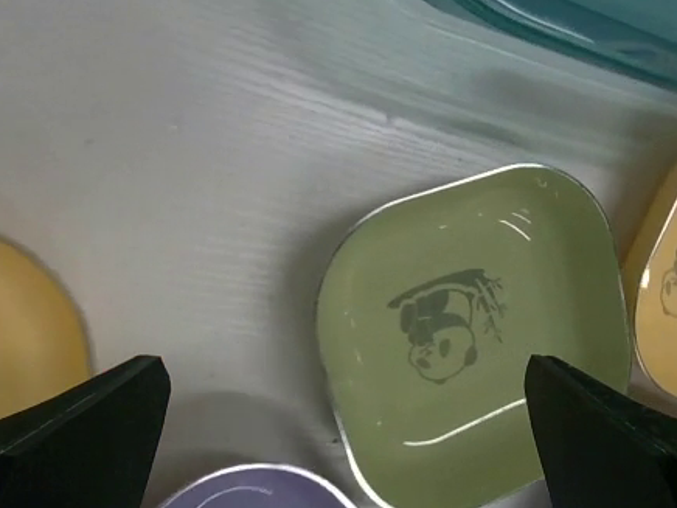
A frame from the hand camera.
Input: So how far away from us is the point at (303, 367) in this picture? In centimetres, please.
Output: That's 26.8 cm.
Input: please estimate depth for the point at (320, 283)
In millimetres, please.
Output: The point at (320, 283) sits about 265 mm away.
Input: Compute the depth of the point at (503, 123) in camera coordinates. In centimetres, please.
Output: About 28.3 cm.
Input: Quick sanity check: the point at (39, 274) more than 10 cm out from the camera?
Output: Yes.
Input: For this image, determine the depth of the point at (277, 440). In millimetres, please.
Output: Its depth is about 267 mm.
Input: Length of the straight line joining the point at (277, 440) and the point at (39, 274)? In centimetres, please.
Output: About 11.9 cm.
